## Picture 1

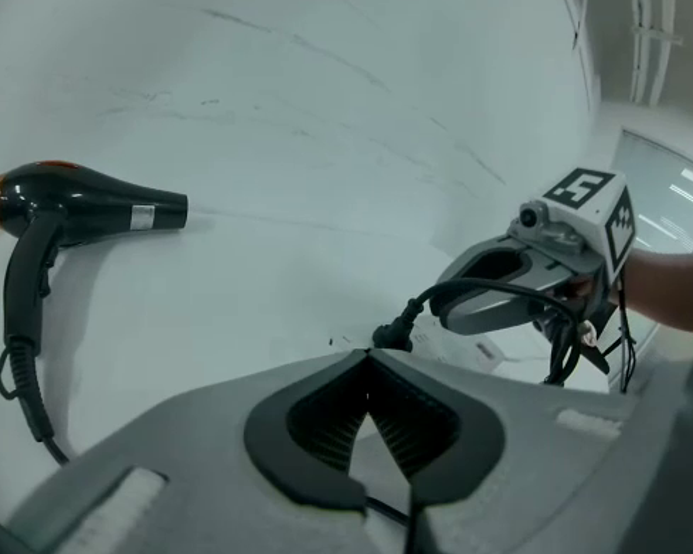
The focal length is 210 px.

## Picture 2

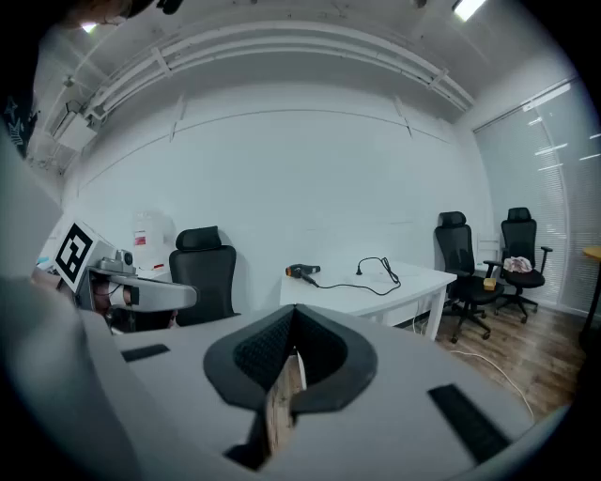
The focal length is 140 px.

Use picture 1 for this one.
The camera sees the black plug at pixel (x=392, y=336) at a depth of 165 mm.
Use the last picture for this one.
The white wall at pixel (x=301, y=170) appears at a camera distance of 1025 mm.
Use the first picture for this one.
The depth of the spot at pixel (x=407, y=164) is 431 mm.
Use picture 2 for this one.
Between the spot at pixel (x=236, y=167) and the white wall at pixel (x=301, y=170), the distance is 511 mm.
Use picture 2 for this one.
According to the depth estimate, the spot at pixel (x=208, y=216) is 969 mm from the camera.
